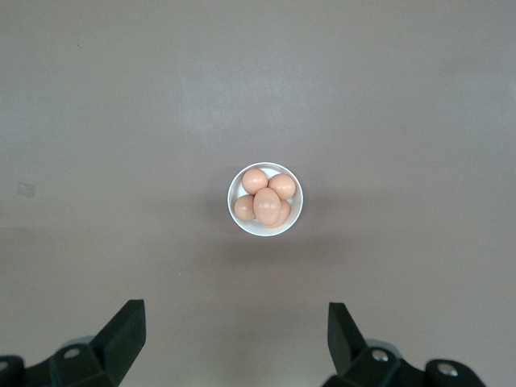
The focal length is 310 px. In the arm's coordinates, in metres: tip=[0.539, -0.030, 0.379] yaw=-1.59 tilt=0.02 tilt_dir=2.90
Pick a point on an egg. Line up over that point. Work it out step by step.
Egg: pixel (266, 205)
Going straight down, the gripper lands at: (252, 203)
Offset right in the image ≈ 0.022 m
Offset up in the image ≈ -0.001 m
Image right, in the arm's axes = (cos(yaw), sin(yaw)) = (cos(-1.59), sin(-1.59)) = (-0.019, -1.000)
Image up, in the arm's axes = (-sin(yaw), cos(yaw)) = (1.000, -0.019)
Move = offset right × image right + offset up × image up = 0.022 × (-0.019, -1.000) + (-0.001) × (1.000, -0.019) = (-0.001, -0.022) m
New position = tip + move = (0.539, -0.030) + (-0.001, -0.022) = (0.538, -0.052) m
Distance to move = √((-0.001)² + (-0.022)²) = 0.022 m
Lined up to begin with (within 0.02 m)? 0.022 ≥ 0.02, so no
